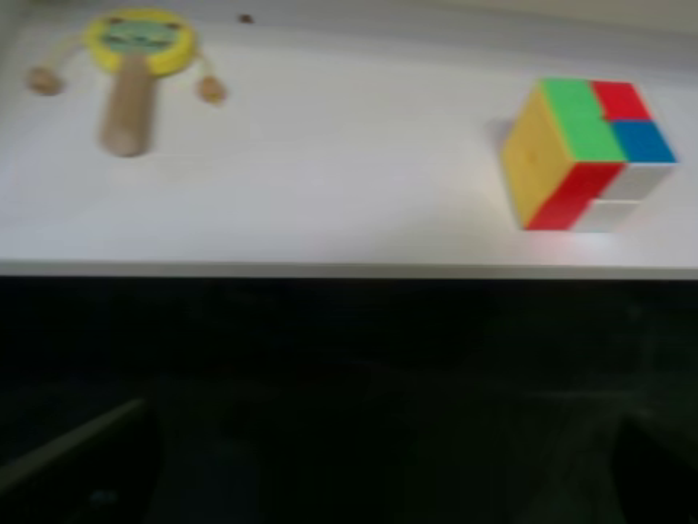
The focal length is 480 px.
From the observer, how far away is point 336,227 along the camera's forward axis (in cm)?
23.0

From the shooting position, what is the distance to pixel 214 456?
0.25 meters

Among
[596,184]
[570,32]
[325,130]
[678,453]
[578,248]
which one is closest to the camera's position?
[678,453]

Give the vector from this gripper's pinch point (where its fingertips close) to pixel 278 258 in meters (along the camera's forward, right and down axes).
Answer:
(0.121, -0.040, -0.032)

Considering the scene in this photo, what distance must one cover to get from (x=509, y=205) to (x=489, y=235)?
25mm

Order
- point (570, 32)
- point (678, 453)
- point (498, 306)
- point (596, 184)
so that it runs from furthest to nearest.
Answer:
1. point (570, 32)
2. point (498, 306)
3. point (596, 184)
4. point (678, 453)

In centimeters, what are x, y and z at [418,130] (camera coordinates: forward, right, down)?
(27.1, 4.0, -7.5)

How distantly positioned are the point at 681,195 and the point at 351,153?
19.6 cm

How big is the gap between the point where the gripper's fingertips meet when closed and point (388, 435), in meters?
0.17

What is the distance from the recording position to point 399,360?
0.28 meters

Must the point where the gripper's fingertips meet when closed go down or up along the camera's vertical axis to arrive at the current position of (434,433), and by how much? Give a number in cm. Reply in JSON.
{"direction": "down", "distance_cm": 6.5}

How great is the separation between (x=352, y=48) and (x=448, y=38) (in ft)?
0.23

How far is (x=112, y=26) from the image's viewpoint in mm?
286

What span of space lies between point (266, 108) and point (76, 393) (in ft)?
0.59

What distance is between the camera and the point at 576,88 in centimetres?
22.1

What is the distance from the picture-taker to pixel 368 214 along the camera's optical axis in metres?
0.24

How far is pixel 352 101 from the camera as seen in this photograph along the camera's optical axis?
278mm

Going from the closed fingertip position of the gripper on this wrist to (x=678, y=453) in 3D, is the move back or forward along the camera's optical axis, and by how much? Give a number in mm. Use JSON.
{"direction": "back", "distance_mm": 26}

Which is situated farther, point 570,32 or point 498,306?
point 570,32

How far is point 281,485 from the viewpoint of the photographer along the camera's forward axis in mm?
243

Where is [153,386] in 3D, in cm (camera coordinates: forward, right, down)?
(26.2, -10.4, 6.7)

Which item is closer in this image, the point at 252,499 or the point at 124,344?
the point at 252,499

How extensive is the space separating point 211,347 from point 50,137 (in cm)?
13.1

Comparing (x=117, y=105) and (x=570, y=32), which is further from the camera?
(x=570, y=32)

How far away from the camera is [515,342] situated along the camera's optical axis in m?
0.29

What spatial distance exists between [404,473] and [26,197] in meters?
0.22

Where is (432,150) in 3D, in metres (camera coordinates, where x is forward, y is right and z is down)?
(0.264, 0.047, -0.062)
